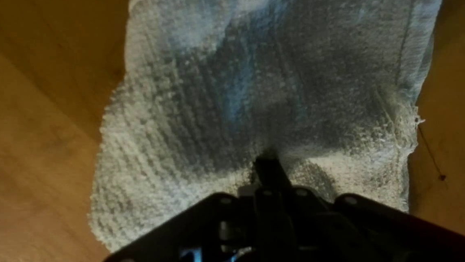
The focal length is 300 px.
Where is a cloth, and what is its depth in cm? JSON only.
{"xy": [256, 87], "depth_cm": 15.7}
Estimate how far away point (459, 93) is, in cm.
19.0
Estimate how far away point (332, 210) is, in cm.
11.6
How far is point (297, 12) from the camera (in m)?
0.15
